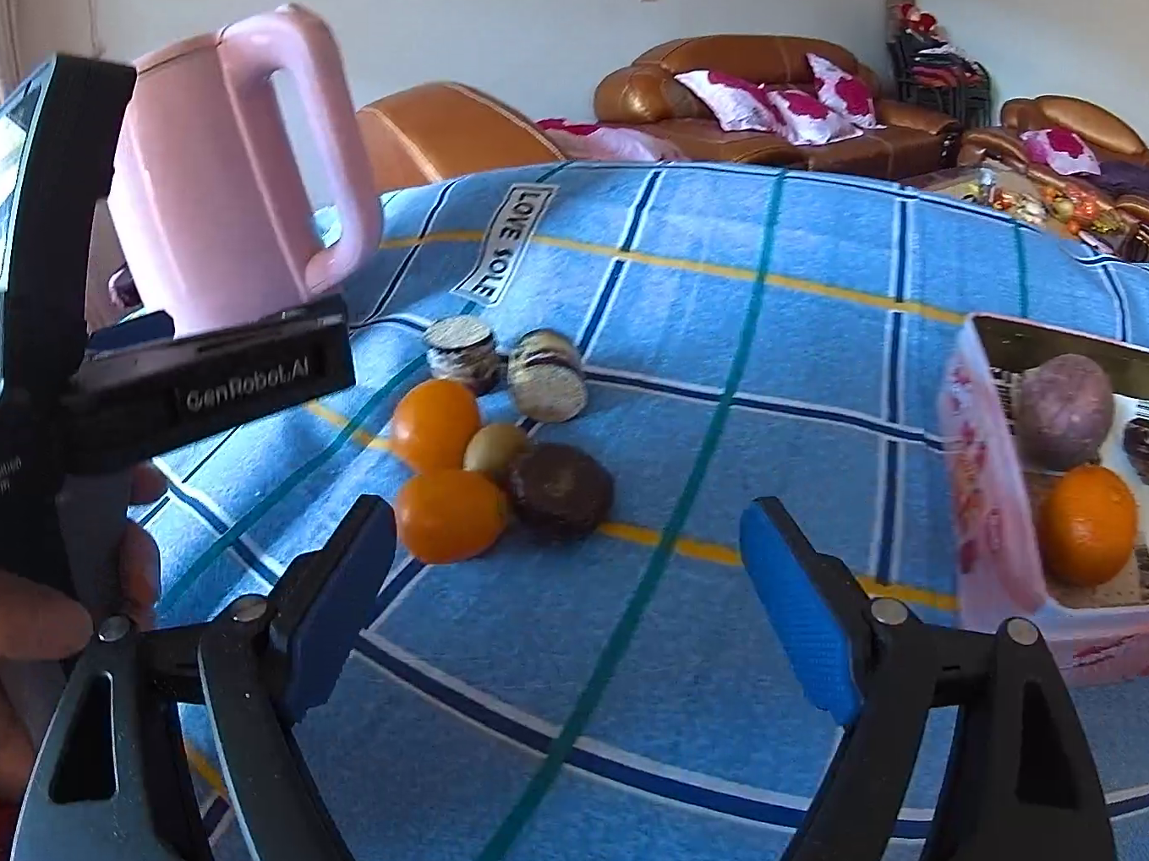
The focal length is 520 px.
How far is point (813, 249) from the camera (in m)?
0.26
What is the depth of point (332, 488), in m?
0.21
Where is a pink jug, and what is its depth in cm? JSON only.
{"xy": [209, 204], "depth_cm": 22.6}
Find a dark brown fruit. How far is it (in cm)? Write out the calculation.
Pixel: (560, 487)
Edges: (511, 491), (613, 491)
Apparent size = 613 − 511 = 102 px
Physical size ≈ 3.5 cm
Depth = focal length × physical size ÷ apparent size = 520 × 3.5 ÷ 102 = 17.8 cm
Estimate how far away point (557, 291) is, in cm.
28.8
